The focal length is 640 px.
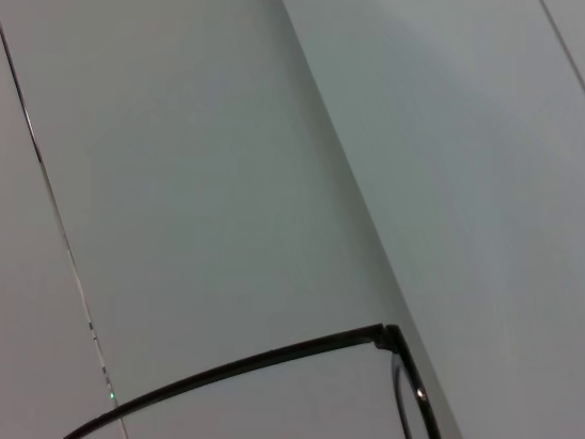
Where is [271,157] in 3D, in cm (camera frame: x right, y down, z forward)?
(-2.4, -7.3, 75.5)

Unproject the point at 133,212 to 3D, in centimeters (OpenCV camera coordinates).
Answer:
(-17.2, -0.8, 70.2)

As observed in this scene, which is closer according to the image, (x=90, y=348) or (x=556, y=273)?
(x=556, y=273)

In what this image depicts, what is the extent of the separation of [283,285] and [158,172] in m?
0.190

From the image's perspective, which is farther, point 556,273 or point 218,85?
point 218,85

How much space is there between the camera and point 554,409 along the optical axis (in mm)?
629

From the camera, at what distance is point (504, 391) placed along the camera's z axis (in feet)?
2.154

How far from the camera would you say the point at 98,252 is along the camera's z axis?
0.685 meters

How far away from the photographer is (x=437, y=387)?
718mm

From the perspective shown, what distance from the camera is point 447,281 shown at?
0.667 meters

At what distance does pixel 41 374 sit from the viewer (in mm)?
647

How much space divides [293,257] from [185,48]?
0.886 ft

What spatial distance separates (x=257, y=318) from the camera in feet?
2.388

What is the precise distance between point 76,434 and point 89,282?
149 millimetres

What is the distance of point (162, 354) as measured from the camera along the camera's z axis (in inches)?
27.09

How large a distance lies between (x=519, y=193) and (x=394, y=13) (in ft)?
0.706

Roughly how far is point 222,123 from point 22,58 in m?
0.220

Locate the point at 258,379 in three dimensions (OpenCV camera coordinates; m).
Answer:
(-0.037, 0.177, 0.719)

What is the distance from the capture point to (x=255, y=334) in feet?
2.376

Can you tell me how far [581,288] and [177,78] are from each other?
1.543 feet
